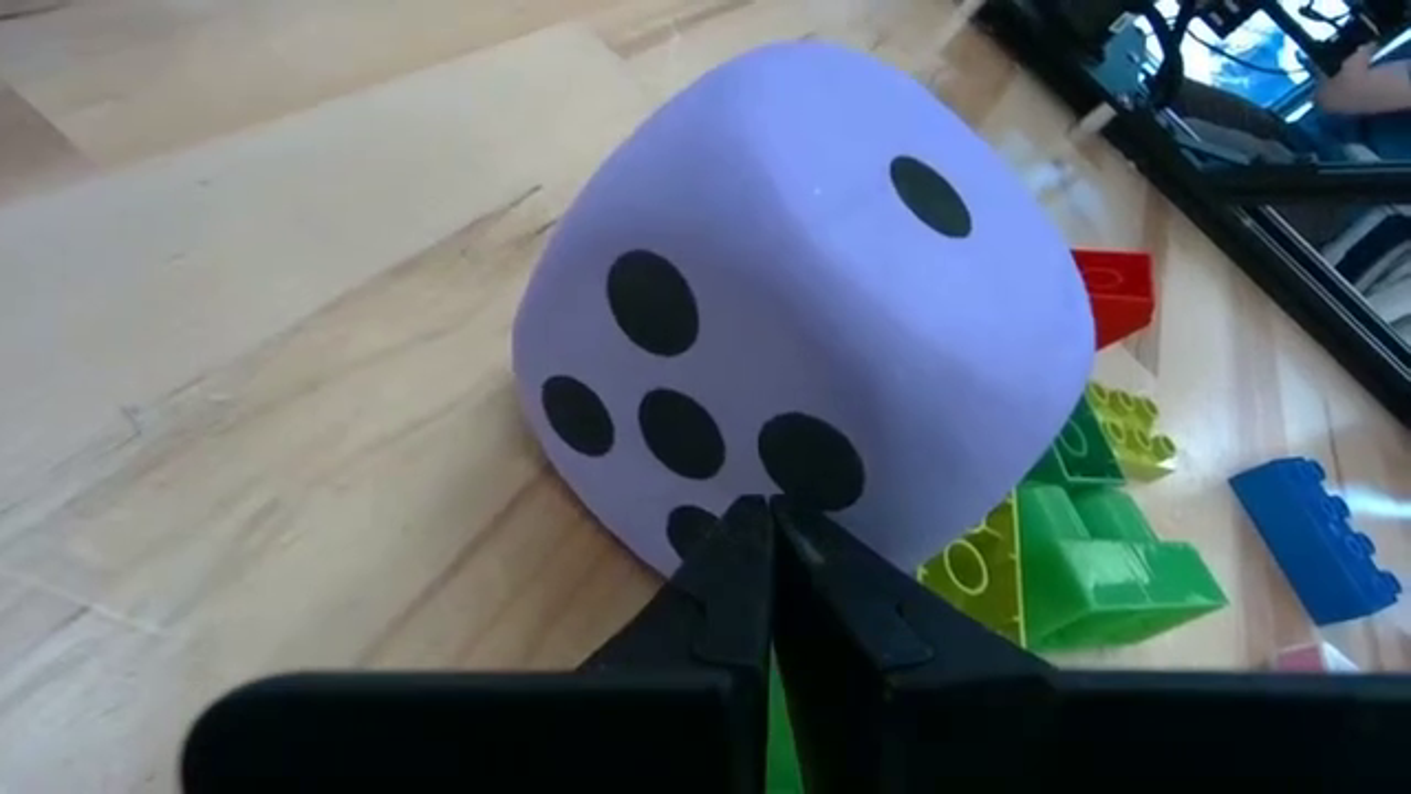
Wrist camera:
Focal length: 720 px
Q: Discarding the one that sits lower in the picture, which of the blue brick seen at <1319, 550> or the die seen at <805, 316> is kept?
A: the die
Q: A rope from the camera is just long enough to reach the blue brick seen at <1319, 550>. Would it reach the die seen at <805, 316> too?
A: yes
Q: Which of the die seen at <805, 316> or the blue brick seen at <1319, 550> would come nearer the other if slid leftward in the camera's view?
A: the blue brick
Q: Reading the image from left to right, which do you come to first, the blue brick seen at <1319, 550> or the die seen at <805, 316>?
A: the die
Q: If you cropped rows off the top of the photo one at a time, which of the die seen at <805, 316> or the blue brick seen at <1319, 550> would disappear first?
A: the die
